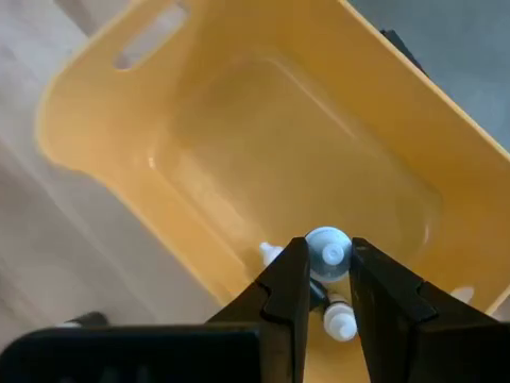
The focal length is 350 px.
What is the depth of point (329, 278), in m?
0.107
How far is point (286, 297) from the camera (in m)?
0.068
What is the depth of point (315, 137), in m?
0.224
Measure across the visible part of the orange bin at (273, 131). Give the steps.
Actual size ≈ 14.2 cm
Opposite edges: (201, 282), (396, 51)
Size in pixels = √((396 − 201)² + (282 − 51)²) = 302 px
